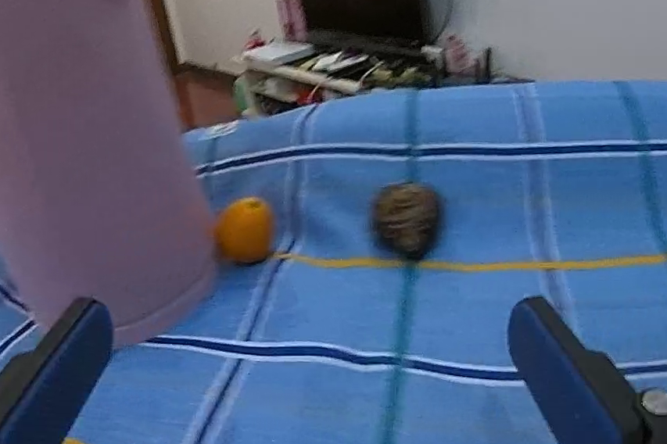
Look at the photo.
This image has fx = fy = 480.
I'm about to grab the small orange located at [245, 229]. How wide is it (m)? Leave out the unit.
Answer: 0.037
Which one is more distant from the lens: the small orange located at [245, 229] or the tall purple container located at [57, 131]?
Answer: small orange
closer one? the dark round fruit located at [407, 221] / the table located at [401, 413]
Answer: table
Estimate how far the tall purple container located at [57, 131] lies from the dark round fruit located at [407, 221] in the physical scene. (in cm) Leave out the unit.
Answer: 18.8
